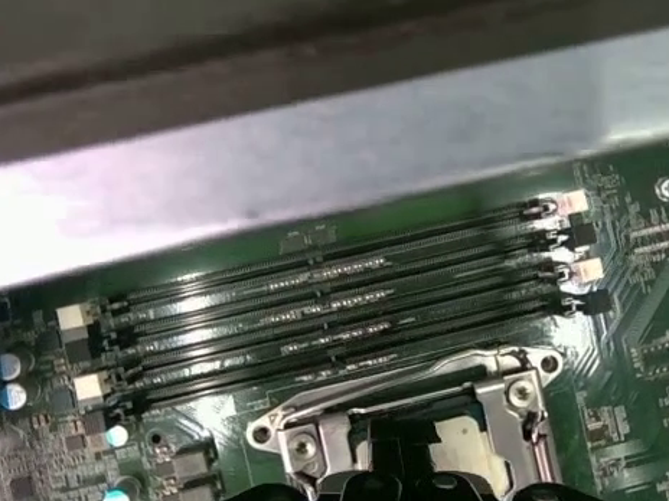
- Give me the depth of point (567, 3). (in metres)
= 0.03
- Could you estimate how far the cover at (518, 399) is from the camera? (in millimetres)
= 176
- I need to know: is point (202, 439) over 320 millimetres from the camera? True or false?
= False.
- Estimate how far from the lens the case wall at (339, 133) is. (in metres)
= 0.03
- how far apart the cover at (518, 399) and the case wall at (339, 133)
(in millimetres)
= 163
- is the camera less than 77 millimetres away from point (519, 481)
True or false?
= False.
